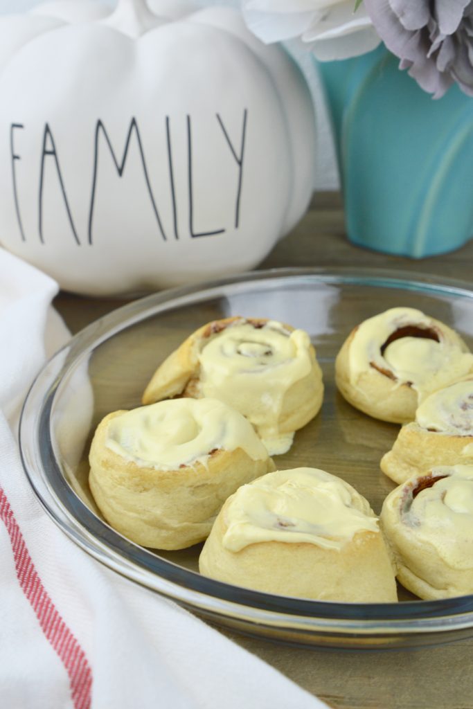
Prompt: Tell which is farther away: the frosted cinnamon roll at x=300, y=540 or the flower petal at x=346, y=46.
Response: That's the flower petal.

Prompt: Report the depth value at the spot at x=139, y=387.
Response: 613 mm from the camera.

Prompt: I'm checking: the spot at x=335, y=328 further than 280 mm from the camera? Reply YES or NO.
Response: YES.

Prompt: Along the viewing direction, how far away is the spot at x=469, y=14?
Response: It's 592 mm away.

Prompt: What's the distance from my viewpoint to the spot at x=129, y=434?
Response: Roughly 527 mm from the viewpoint.

